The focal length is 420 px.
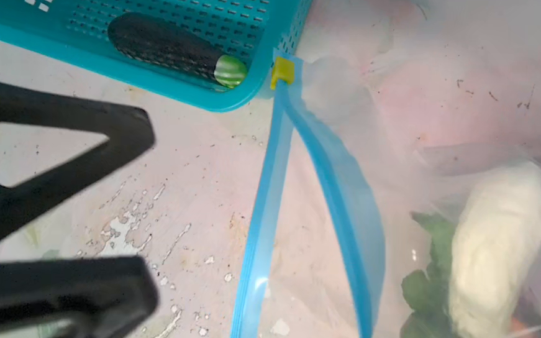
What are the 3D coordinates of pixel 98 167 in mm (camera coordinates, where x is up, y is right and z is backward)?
(1, -57, -163)

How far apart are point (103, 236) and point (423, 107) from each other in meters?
0.329

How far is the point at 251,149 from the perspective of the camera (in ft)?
1.339

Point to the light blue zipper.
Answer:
(261, 231)

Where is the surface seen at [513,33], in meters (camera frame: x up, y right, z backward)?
(0.110, 0.212, -0.325)

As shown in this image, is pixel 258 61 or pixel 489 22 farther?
pixel 489 22

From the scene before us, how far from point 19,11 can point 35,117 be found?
41.6 cm

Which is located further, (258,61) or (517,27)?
(517,27)

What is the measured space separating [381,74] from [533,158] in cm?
14.6

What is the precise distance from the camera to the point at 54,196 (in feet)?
0.542

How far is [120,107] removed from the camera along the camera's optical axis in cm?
15.1

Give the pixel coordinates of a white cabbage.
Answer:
(494,251)

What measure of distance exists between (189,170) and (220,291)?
0.110 m

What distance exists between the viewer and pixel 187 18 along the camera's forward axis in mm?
459

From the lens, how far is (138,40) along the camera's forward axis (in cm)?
42.5

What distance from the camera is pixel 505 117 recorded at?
0.320 metres

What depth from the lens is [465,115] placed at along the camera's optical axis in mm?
333

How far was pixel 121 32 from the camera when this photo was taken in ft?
1.428
